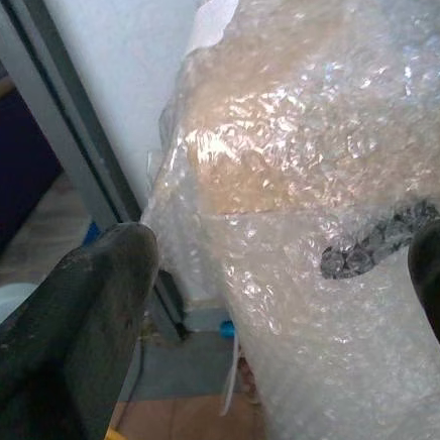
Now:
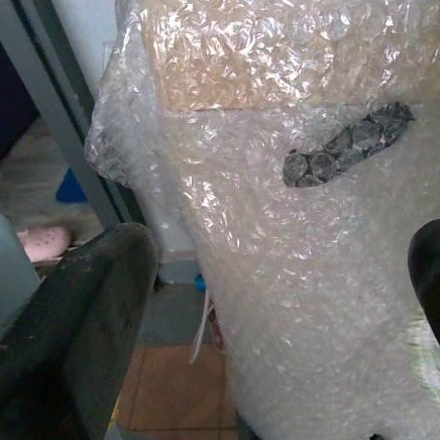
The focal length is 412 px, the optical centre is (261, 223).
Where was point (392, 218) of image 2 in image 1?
hidden
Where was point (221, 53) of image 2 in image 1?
[260, 169]
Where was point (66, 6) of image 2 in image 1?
[90, 79]
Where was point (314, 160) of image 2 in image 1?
[350, 257]
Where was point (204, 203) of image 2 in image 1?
[246, 291]
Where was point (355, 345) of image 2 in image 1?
[398, 418]
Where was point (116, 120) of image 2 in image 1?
[162, 220]
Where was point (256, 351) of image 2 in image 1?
[299, 422]
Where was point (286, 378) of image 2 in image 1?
out of view
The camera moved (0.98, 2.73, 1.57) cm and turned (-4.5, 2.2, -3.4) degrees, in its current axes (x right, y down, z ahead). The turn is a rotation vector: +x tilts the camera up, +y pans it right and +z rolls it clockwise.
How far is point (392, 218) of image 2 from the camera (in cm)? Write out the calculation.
In image 1: hidden, so can't triangulate
Depth: about 17.1 cm
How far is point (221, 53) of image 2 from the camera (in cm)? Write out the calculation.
In image 1: (260, 169)
Lens distortion: small
Without the rotation = (260, 169) rotated by (4.5, -2.2, 3.4) degrees = (248, 135)
Shift in y = 135 - 53 = 82 px
Pixels from centre = 135 - 223 = -88 px
Depth = (focal length * move down - pixels from centre * move ahead) / shift = (412 * 2.73 - (-88) * 1.57) / 82 = (1124.76 - (-138.16)) / 82 = 1262.92 / 82 = 15.4 cm
